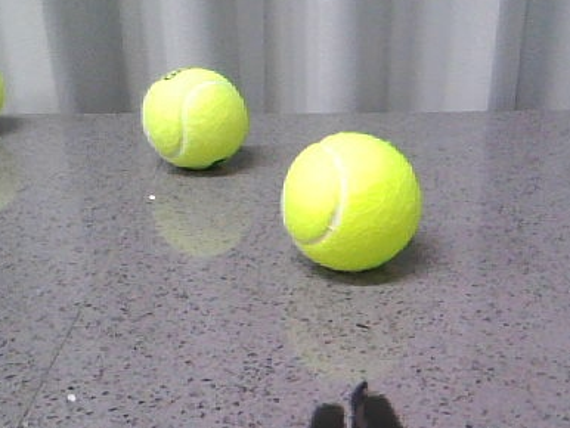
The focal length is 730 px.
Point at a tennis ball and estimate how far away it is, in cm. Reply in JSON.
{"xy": [350, 202], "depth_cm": 32.3}
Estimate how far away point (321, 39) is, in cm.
63.0
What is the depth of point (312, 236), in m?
0.335
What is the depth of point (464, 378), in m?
0.279
